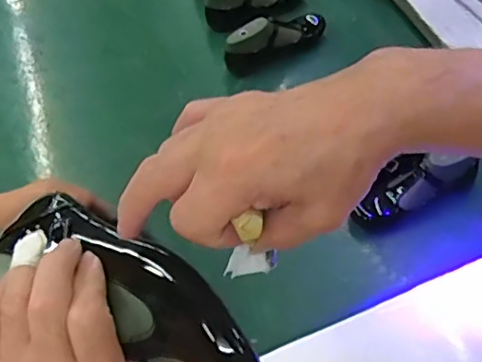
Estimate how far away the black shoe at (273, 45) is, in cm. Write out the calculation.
Edges: (224, 58), (324, 17)
Actual span parallel to the image plane ~ 19.9 cm
Span in the image = sqrt((324 - 224)**2 + (58 - 17)**2) = 108 px
Focal length ~ 560 px
Distance from the camera = focal length * actual span / span in the image = 560 * 19.9 / 108 = 103.2 cm
